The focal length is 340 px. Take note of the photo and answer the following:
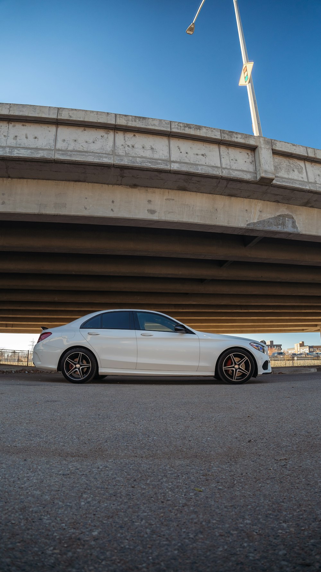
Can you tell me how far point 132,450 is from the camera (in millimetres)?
2490

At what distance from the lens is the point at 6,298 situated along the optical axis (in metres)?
17.4

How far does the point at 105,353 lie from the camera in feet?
22.4

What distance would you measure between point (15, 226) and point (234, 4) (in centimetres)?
1597

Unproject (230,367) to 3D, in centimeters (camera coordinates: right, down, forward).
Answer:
(142, 165, 698)

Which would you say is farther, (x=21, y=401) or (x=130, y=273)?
(x=130, y=273)

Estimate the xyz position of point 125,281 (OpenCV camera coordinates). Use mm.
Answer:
(-1538, -176, 15055)

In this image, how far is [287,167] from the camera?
984 centimetres

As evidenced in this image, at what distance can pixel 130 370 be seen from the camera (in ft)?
22.3

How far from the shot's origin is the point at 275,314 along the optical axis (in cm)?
2498

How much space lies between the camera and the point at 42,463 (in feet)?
7.28

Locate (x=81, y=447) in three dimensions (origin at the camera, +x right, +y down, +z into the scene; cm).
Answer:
(-58, 118, 252)

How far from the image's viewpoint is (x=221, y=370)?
6.94m

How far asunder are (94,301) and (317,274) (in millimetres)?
10760

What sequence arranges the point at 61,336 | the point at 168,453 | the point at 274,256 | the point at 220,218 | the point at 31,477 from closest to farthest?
the point at 31,477 < the point at 168,453 < the point at 61,336 < the point at 220,218 < the point at 274,256

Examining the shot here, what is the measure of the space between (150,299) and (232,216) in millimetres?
9301

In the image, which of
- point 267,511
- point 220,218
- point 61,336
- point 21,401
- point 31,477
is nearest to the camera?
point 267,511

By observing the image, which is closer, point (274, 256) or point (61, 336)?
point (61, 336)

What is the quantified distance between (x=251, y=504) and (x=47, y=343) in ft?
19.6

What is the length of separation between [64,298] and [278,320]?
18.3 m

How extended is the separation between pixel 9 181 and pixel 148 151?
148 inches

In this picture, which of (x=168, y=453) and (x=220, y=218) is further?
(x=220, y=218)

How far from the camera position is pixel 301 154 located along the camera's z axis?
9938mm
